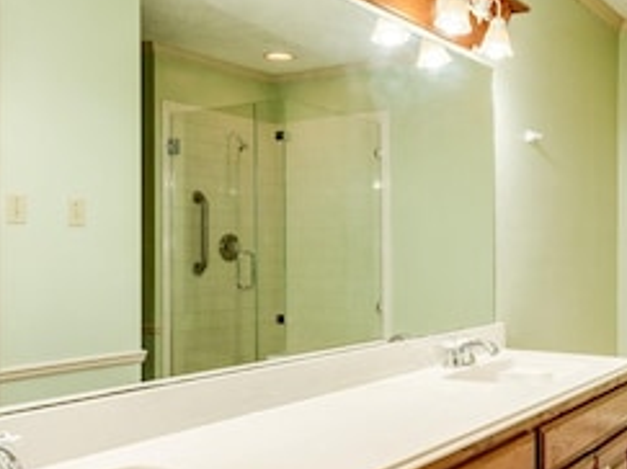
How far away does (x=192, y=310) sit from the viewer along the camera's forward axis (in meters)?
1.67

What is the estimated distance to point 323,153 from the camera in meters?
2.15

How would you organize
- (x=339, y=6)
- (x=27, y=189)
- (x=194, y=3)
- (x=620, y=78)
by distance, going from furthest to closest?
(x=620, y=78), (x=339, y=6), (x=194, y=3), (x=27, y=189)

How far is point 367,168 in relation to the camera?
229cm

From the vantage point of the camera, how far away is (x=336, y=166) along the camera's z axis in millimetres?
2188

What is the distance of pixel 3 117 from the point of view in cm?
138

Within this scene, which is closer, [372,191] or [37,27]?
[37,27]

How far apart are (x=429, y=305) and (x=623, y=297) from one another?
1.79 metres

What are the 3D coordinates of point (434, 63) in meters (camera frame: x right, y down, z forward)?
(0.43, -0.59, 2.42)

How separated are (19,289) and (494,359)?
1.52 m

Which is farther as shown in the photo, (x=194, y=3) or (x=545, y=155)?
(x=545, y=155)

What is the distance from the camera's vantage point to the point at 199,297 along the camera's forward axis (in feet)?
5.56

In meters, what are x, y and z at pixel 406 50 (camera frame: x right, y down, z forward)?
(0.32, -0.60, 2.32)

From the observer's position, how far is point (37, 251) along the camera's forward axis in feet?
4.65

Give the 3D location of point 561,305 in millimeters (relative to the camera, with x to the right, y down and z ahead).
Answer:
(1130, 323, 3041)

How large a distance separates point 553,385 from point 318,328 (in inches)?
26.5

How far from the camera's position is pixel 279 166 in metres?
1.98

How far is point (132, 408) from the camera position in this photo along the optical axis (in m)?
1.50

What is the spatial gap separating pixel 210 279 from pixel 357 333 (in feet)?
1.90

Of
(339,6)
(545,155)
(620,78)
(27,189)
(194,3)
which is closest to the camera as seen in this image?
(27,189)

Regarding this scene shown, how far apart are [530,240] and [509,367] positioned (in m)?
0.72

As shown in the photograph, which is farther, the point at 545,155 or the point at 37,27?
the point at 545,155

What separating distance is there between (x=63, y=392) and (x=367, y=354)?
90 cm
